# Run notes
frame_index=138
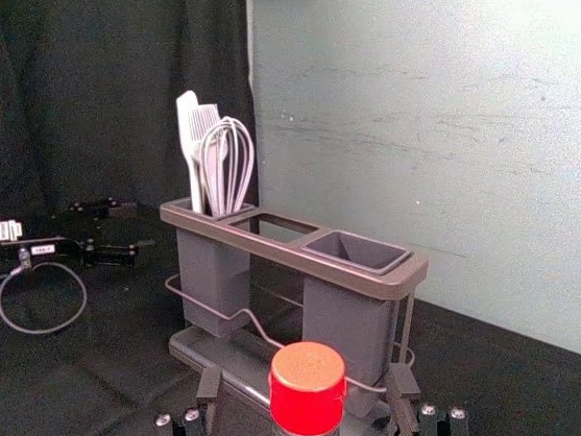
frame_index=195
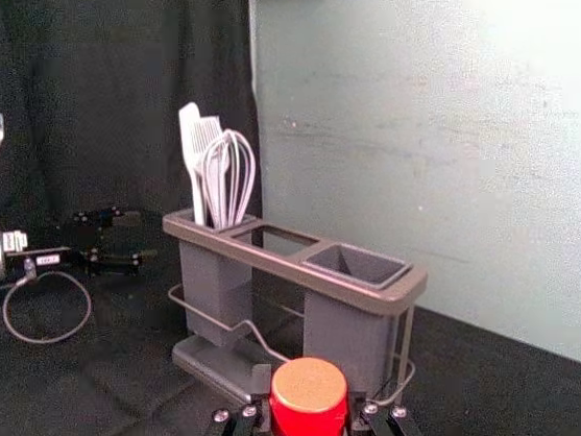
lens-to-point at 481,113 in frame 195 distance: 71.6 centimetres.
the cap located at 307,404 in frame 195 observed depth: 13.1 centimetres.
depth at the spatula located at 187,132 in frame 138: 37.3 centimetres.
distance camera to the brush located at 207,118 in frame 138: 36.4 centimetres.
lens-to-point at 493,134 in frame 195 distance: 71.3 centimetres.
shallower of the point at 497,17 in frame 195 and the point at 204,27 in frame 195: The point at 497,17 in frame 195.
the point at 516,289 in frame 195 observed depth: 75.1 centimetres.
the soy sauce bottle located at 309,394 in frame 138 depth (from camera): 14.3 centimetres.
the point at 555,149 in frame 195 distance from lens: 66.3 centimetres.
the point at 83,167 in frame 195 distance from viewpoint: 85.7 centimetres.
